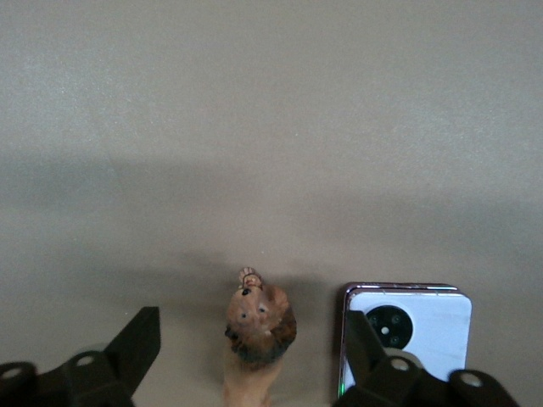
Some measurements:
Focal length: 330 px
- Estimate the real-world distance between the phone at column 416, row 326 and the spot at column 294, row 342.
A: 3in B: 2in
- A: 3in
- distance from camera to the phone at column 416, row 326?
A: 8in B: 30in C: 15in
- A: 8in
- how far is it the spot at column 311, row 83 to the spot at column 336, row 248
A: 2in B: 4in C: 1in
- B: 4in
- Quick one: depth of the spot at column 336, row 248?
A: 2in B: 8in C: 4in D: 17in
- B: 8in
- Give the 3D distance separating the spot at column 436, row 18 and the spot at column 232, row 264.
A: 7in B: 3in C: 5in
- A: 7in
